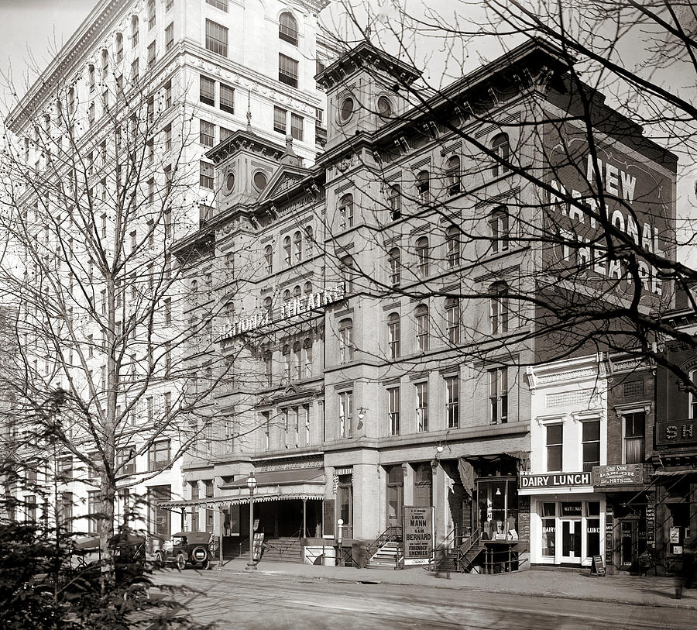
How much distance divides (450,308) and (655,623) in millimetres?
22142

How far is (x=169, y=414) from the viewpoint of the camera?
13.3 m

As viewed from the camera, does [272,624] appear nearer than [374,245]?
Yes

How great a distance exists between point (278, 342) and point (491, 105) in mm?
20984

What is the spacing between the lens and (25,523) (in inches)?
314

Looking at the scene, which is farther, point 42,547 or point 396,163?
point 396,163

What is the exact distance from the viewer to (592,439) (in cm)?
3259

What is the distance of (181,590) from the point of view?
7.59 metres

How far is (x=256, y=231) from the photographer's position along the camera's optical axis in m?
54.2

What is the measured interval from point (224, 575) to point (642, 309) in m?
25.6

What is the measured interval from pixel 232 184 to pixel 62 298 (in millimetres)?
45862

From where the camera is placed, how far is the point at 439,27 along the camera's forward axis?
6922 millimetres

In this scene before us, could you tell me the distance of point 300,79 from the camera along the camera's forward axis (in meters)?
74.1

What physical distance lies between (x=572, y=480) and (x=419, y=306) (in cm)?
1257

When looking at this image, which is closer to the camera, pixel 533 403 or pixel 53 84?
pixel 53 84

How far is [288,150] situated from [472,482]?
32171 millimetres

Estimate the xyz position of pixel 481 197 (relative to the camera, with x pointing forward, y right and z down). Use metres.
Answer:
(36.44, 6.22, -5.52)

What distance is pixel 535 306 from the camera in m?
8.35

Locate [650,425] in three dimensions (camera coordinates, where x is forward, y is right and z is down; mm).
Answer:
(30484, 11826, 4312)

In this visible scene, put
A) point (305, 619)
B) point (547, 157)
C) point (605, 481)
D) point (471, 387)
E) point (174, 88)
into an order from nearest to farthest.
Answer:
1. point (547, 157)
2. point (305, 619)
3. point (605, 481)
4. point (471, 387)
5. point (174, 88)

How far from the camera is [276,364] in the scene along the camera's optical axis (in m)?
51.2

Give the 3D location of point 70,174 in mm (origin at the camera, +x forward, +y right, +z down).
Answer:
(12773, -4574, -2303)

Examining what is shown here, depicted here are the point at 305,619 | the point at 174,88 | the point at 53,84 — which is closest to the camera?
the point at 53,84
